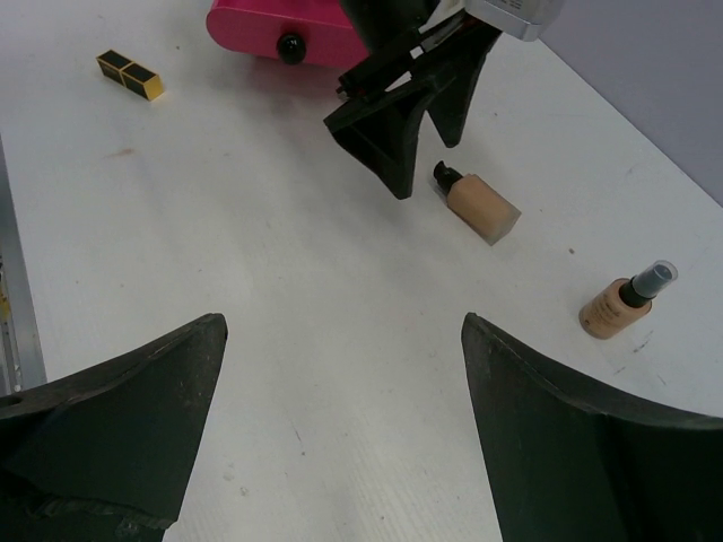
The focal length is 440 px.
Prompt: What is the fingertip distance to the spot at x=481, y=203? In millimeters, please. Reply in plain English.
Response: Around 325 mm to the spot at x=481, y=203.

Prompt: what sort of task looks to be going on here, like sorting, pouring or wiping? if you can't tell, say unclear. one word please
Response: unclear

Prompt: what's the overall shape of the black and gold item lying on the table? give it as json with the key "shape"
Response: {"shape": "rectangular box"}

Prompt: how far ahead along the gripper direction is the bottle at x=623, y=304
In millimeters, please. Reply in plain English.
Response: 134 mm forward.

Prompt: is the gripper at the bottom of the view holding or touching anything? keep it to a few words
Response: no, nothing

